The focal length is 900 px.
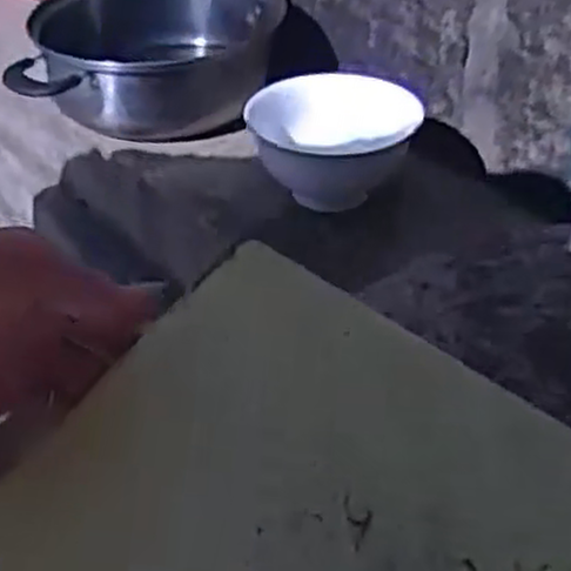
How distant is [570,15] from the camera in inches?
25.56

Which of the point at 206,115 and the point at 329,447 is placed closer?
the point at 329,447

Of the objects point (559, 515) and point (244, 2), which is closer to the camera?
point (559, 515)

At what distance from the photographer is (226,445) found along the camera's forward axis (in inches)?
14.20

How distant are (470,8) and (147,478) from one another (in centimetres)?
50.3

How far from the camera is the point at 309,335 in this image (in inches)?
15.03

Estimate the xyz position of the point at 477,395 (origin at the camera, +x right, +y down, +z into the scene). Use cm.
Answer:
(7.2, 4.1, 34.7)

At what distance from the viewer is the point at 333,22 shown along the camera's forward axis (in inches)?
32.93

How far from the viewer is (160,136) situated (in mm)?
753

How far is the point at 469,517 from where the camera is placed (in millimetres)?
321

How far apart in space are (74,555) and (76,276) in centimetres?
11.1

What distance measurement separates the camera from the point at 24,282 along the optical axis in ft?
1.07

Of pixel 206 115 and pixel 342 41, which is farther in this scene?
pixel 342 41

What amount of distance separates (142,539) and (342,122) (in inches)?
17.07

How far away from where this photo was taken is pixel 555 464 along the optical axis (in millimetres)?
325

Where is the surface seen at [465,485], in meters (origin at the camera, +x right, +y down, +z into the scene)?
(0.063, 0.071, 0.328)

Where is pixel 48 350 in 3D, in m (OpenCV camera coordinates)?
(-0.105, 0.029, 0.390)

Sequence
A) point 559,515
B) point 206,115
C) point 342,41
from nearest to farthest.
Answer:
point 559,515, point 206,115, point 342,41

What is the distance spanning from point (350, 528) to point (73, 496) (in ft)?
0.38

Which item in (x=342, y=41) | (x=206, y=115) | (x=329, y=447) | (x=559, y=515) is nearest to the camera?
(x=559, y=515)

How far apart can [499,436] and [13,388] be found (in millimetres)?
204

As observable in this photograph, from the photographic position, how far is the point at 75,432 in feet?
1.25

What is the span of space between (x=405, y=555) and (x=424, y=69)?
533 millimetres
